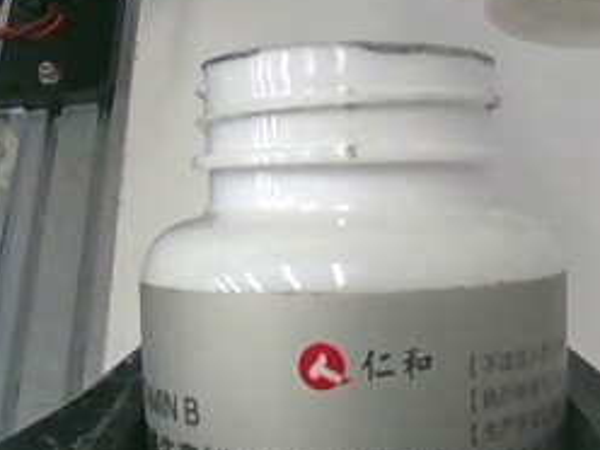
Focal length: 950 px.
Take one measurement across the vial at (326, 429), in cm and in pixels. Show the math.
Actual span ≈ 4.5 cm
Edges: (148, 429), (560, 429)
Span in the image = 560 - 148 = 412 px
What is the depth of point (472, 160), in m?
0.101
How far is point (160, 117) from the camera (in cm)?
52.1
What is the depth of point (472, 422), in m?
0.094
